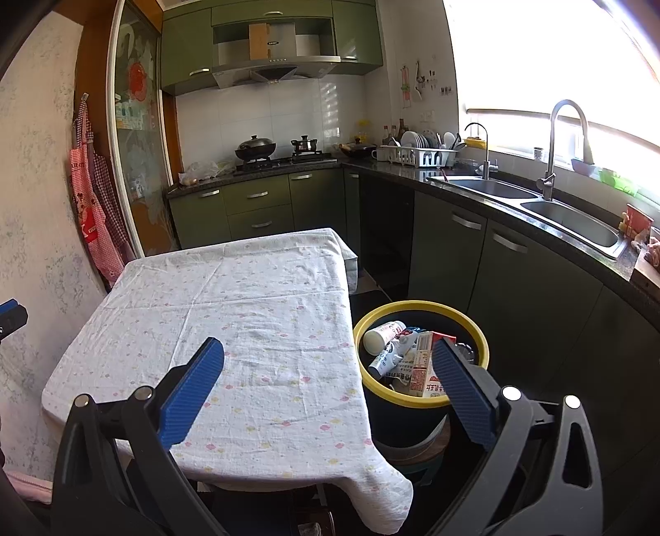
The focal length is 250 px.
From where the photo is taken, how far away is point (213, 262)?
0.58 meters

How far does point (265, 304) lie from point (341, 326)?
143 mm

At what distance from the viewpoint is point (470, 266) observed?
0.74 meters

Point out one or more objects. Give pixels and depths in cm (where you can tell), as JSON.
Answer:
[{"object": "tall glass door", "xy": [136, 136]}, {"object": "sink", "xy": [573, 219]}, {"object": "tall tap", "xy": [553, 149]}, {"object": "dish rack", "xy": [417, 155], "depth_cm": 122.2}, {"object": "white bottle", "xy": [382, 336], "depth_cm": 39.7}, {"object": "carton", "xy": [423, 367], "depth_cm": 33.2}]

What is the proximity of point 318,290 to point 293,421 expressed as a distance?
24.9cm

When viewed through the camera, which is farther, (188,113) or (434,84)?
(188,113)

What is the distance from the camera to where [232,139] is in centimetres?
182.7

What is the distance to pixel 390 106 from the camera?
64.51 inches

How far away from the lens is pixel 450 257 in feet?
2.73

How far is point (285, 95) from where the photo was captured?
1774 millimetres

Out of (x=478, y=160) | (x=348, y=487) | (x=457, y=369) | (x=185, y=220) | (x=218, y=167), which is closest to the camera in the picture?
(x=457, y=369)

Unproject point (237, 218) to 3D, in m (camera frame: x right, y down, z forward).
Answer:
(-0.620, -0.355, 1.661)

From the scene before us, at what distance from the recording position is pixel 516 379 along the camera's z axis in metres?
0.56

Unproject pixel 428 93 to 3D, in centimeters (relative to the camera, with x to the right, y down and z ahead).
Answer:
(68.3, -118.3, 130.0)

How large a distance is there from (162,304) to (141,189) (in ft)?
3.68

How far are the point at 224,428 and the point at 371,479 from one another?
166mm

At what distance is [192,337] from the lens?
0.36m

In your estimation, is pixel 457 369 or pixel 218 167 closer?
pixel 457 369
